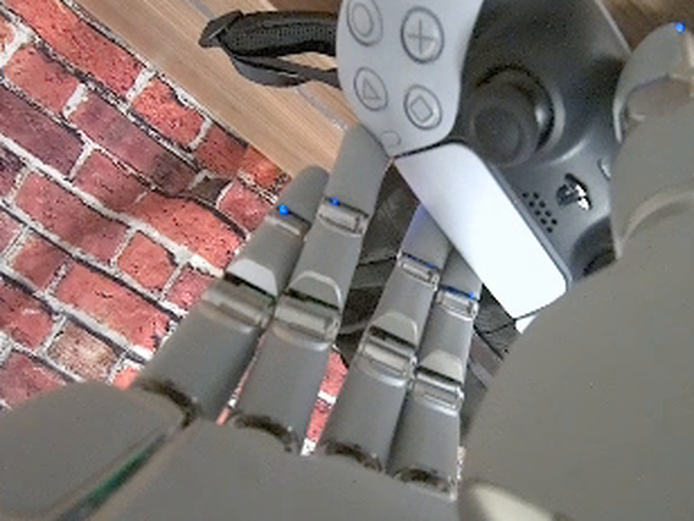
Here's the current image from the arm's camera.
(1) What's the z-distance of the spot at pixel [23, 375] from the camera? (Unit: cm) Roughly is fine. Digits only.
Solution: 71
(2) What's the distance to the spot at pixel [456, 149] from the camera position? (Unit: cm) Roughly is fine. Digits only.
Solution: 12
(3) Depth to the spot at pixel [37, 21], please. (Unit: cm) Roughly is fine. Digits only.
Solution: 81
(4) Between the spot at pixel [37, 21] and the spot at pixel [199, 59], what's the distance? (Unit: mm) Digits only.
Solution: 286
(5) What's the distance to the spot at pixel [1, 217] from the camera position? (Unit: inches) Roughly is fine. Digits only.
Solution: 31
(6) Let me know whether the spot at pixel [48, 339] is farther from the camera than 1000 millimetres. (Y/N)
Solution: N
